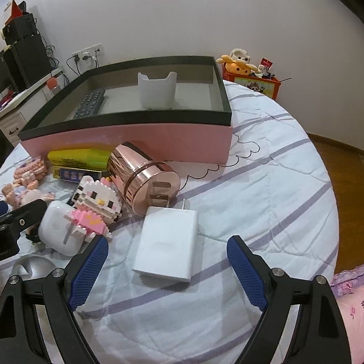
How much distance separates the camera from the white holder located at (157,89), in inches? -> 8.0 inches
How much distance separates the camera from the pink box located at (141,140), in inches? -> 6.3 inches
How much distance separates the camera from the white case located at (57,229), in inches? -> 4.4 inches
